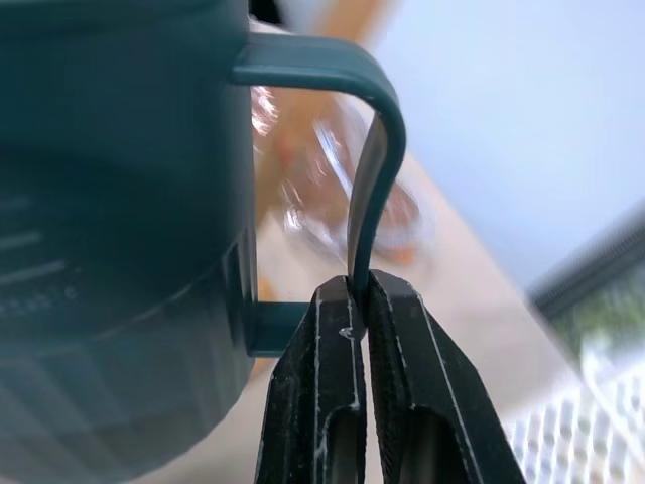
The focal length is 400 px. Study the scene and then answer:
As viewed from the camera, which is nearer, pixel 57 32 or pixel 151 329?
pixel 57 32

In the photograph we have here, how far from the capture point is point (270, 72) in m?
0.061

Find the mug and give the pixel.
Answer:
[112,253]

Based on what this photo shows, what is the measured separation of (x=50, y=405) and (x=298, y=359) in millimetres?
52

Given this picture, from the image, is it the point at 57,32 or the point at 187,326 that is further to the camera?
the point at 187,326

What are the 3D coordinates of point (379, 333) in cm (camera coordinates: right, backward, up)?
(1.2, -7.5, -1.7)

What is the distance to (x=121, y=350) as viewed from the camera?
7.2 centimetres

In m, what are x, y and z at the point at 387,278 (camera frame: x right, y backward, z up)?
(0.015, -0.086, -0.008)

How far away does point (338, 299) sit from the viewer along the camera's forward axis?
79 mm

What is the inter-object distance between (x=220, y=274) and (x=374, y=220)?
33 millimetres

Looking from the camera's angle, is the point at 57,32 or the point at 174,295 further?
the point at 174,295

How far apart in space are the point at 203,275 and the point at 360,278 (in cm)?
3.4

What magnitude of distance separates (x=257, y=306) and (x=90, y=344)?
0.046 meters

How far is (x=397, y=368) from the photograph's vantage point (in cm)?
6.5

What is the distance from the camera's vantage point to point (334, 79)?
0.061 m

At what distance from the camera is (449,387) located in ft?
0.200

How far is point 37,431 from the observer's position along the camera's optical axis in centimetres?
8.1

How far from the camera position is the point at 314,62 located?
0.062 metres
